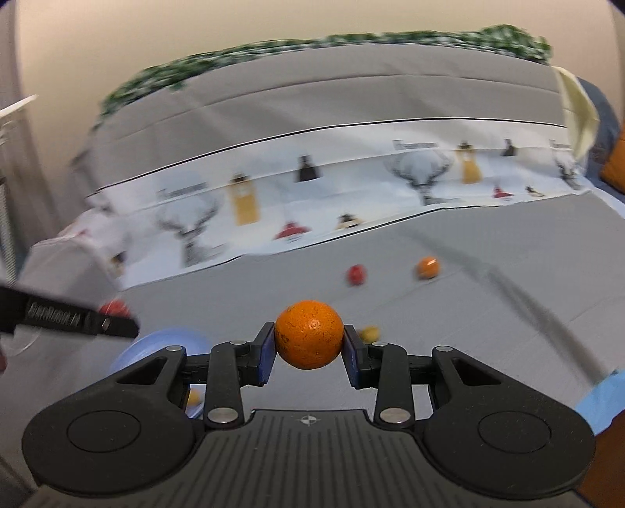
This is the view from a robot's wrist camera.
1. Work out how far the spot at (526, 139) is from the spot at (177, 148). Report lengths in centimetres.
It comes to 100.4 cm.
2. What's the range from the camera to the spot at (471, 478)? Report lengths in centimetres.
About 3.5 cm.
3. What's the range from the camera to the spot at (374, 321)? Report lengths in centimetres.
Somewhere near 43.1 cm.
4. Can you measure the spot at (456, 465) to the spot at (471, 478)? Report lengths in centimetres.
Straight line: 0.4 cm.
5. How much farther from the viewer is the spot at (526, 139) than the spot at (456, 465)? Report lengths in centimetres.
Around 62.1 cm deeper.
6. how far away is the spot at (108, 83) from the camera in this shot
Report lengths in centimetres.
It's 64.8 cm away.
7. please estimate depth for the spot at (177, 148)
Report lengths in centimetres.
The depth is 64.6 cm.
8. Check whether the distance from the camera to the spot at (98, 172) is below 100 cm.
yes
